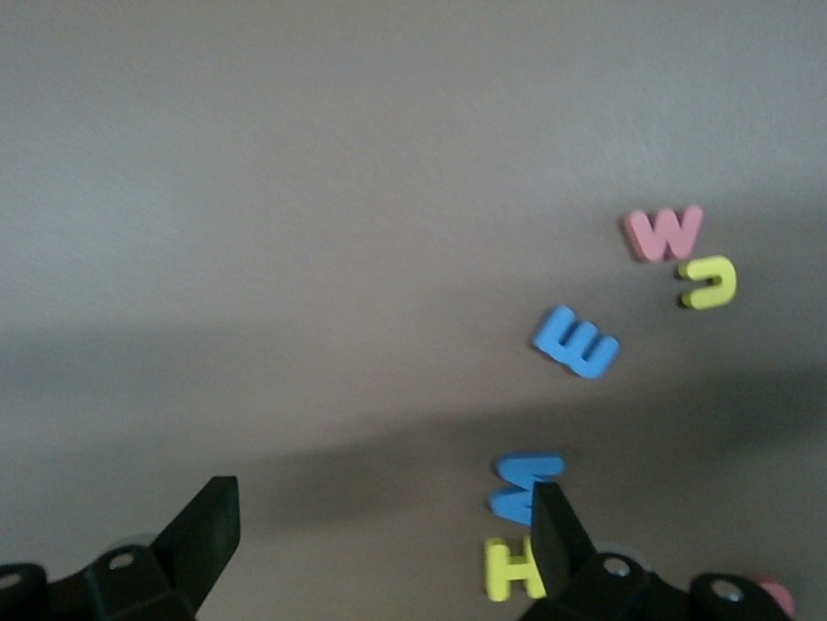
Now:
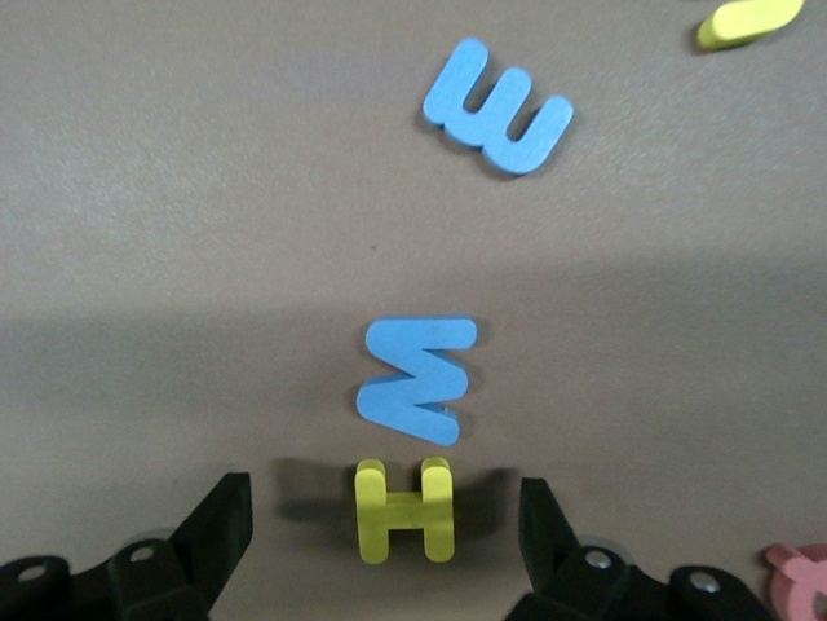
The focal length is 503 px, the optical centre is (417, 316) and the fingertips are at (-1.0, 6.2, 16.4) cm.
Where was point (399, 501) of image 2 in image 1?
[514, 562]
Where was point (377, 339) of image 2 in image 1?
[505, 469]
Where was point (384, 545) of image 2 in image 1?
[504, 590]
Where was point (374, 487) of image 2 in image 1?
[499, 554]
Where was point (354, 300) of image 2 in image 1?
[491, 444]
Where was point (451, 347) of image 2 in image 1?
[549, 473]
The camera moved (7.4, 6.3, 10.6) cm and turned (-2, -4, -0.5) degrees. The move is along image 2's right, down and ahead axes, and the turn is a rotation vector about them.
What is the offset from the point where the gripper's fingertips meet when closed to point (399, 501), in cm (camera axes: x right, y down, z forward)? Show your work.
Same point in image 1: (514, 562)
Lens distortion: small
Corrected for the turn = (514, 562) rotated by (2, 4, 0.5) degrees = (547, 545)
Disparity in x = 547 - 399 = 148 px
Pixels from centre = 547 - 417 = 130 px
Depth = (focal length * move right - pixels from centre * move ahead) / disparity = (503 * 7.4 - 130 * 10.6) / 148 = (3722.2 - 1378) / 148 = 2344.2 / 148 = 15.8 cm
Right of the camera = (x - centre x) * depth / focal length = (399 - 417) * 15.8 / 503 = -0.6 cm
Down from the camera = (y - centre y) * depth / focal length = (501 - 316) * 15.8 / 503 = 5.8 cm
From the fingertips = (right, down, depth) - fingertips = (-0.6, 5.8, 15.8) - (-1.0, 6.2, 16.4) = (0.4, -0.4, -0.6) cm
Between the fingers? yes
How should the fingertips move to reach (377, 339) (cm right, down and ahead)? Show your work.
Same point in image 1: (505, 469)
Lens distortion: small
Corrected for the turn = (505, 469) rotated by (2, 4, 0.5) degrees = (539, 453)
Disparity in x = 539 - 377 = 162 px
Pixels from centre = 539 - 417 = 122 px
Depth = (focal length * move right - pixels from centre * move ahead) / disparity = (503 * 7.4 - 122 * 10.6) / 162 = (3722.2 - 1293.2) / 162 = 2429 / 162 = 15.0 cm
Right of the camera = (x - centre x) * depth / focal length = (377 - 417) * 15.0 / 503 = -1.2 cm
Down from the camera = (y - centre y) * depth / focal length = (339 - 316) * 15.0 / 503 = 0.7 cm
From the fingertips = (right, down, depth) - fingertips = (-1.2, 0.7, 15.0) - (-1.0, 6.2, 16.4) = (-0.2, -5.5, -1.4) cm
Between the fingers? no
